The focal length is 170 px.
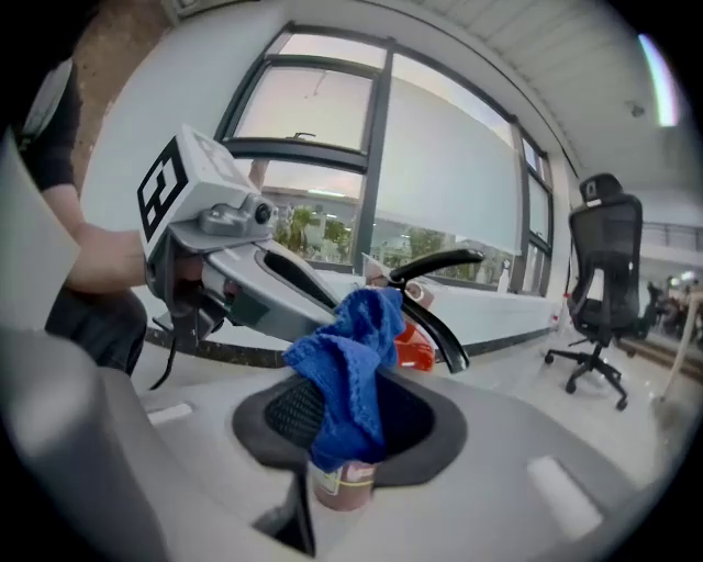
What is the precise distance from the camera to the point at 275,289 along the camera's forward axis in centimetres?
9.9

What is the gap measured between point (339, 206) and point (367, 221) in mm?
205

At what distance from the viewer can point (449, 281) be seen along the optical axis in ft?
3.530

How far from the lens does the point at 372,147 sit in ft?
2.605

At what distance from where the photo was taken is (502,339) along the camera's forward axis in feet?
2.963

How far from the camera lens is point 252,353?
57.2 centimetres

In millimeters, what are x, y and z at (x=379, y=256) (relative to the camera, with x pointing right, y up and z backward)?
(160, 149, -1003)

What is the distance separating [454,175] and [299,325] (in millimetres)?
1458

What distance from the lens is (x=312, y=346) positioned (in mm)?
87

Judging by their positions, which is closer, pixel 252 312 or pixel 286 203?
pixel 252 312

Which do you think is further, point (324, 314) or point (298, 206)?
point (298, 206)

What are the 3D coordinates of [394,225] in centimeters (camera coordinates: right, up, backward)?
(25.8, 34.3, -98.5)

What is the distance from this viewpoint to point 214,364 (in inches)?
20.49

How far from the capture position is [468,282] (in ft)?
3.693

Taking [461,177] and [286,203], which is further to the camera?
[461,177]

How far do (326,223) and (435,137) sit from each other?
1.050m

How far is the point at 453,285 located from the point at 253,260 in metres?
1.256

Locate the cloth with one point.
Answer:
[352, 351]
